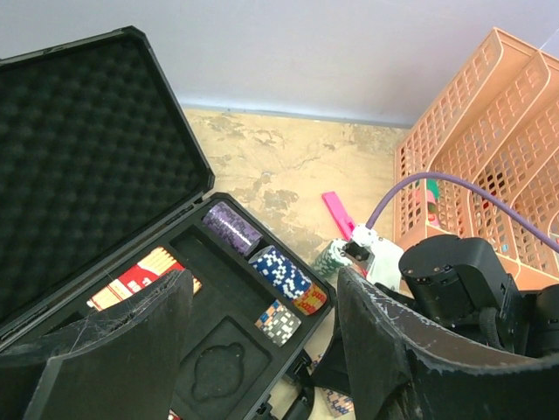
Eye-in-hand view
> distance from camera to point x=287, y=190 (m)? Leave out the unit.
0.613
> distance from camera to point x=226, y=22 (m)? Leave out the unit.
0.569
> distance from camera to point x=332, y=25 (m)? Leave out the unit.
0.617
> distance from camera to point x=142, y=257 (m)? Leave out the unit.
0.409
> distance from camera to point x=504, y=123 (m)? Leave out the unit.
0.593
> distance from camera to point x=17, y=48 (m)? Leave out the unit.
0.529
